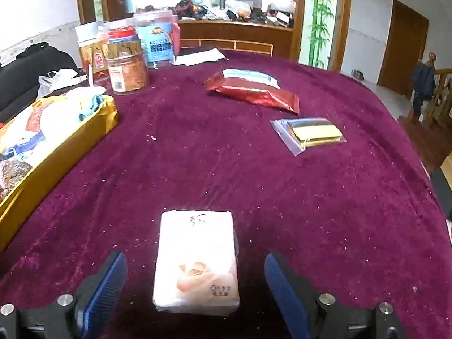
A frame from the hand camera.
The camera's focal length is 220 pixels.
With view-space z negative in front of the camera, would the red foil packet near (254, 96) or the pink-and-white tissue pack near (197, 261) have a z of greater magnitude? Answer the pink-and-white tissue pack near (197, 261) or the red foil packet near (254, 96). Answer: the red foil packet
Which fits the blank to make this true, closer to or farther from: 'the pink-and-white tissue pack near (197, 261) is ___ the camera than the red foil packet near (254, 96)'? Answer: closer to
